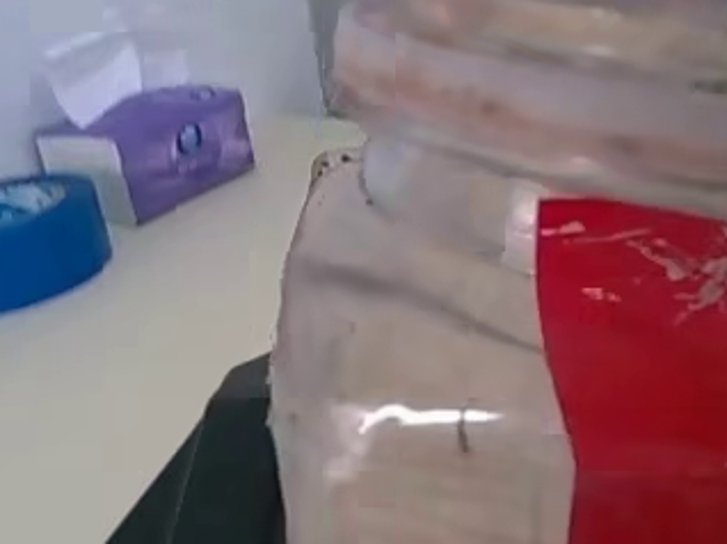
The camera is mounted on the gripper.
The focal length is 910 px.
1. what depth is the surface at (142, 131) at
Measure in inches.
23.8 in
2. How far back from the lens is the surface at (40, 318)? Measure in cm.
49.4 cm
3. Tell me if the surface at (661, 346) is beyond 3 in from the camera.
No
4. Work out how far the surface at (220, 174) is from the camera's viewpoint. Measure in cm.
65.2 cm
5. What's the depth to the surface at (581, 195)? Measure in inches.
2.4 in
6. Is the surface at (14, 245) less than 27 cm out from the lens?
No
